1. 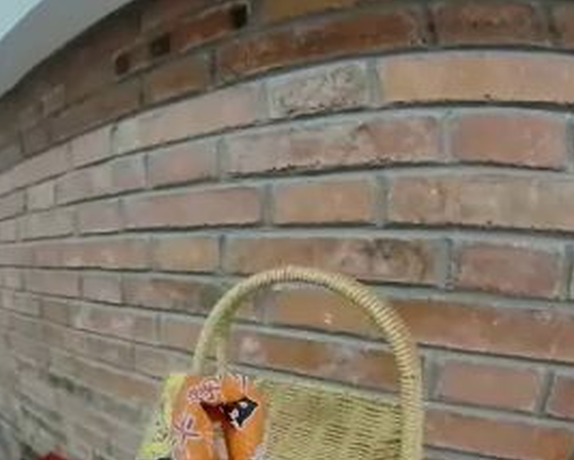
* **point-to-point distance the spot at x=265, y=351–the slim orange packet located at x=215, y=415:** 30.2 centimetres
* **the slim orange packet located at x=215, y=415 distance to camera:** 8.9 centimetres
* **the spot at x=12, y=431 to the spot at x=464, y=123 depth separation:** 39.4 centimetres
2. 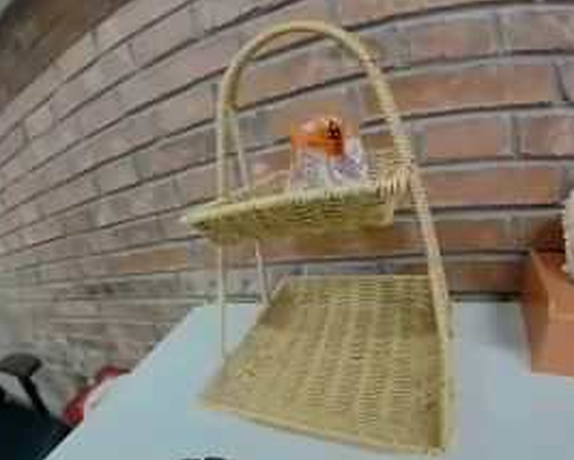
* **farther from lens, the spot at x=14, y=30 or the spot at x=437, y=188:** the spot at x=14, y=30
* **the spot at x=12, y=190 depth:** 67.4 centimetres
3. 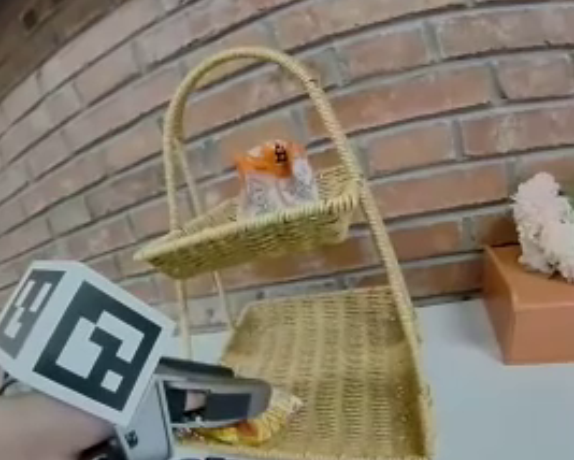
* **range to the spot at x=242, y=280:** 49.6 centimetres
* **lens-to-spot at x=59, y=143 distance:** 47.3 centimetres
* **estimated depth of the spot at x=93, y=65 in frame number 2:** 49.6 centimetres
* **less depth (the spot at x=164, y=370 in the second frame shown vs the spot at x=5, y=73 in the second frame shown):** the spot at x=164, y=370 in the second frame shown
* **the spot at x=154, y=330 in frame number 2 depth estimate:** 67.2 centimetres
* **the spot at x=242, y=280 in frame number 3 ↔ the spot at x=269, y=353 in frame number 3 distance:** 13.6 centimetres
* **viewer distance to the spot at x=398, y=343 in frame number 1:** 15.9 centimetres
